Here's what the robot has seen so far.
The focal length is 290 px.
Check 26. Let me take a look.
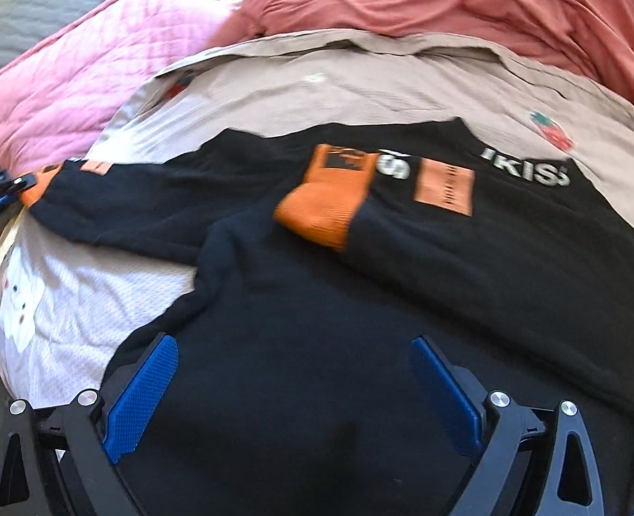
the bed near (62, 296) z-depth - 21.2 cm
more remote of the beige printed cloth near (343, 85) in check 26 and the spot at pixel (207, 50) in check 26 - The spot at pixel (207, 50) in check 26
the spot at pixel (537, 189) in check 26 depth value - 18.7 cm
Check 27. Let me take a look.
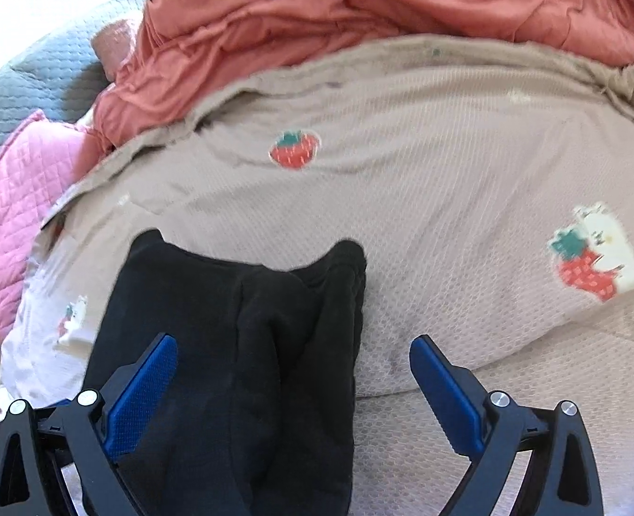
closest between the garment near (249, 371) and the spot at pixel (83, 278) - The garment near (249, 371)
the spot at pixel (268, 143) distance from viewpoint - 32.1 cm
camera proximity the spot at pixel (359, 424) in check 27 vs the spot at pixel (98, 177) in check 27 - The spot at pixel (359, 424) in check 27
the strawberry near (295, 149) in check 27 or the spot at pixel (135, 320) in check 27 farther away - The strawberry near (295, 149) in check 27
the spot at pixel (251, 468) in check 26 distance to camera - 11.5 cm
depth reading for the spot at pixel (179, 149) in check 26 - 31.1 cm
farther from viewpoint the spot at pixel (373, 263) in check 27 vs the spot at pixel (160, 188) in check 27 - The spot at pixel (160, 188) in check 27
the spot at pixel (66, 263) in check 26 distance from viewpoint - 23.4 cm
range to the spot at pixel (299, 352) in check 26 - 15.0 cm
